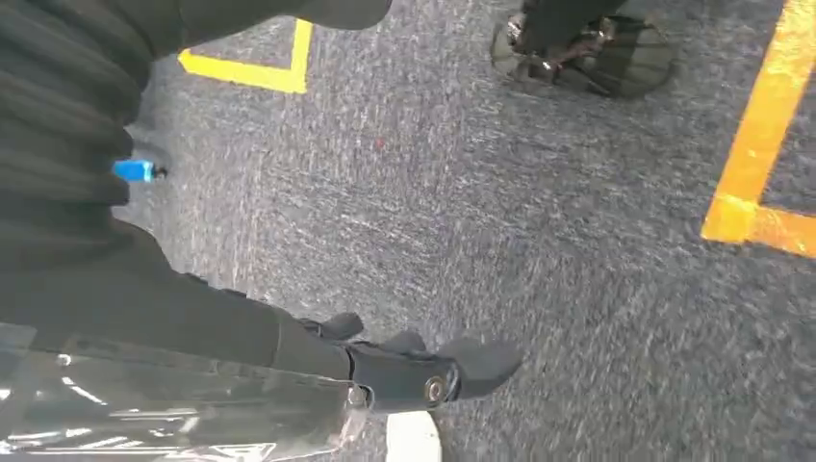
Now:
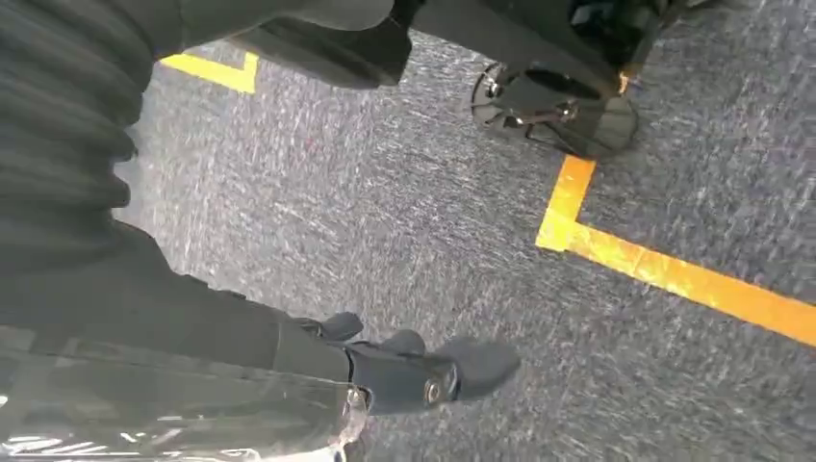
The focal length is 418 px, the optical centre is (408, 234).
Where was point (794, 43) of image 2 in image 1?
out of view
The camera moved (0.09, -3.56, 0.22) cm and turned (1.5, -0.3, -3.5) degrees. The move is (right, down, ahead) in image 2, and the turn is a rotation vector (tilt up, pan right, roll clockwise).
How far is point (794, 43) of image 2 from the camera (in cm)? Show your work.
Same point in image 1: out of view, so can't triangulate
Depth ≈ 48.7 cm
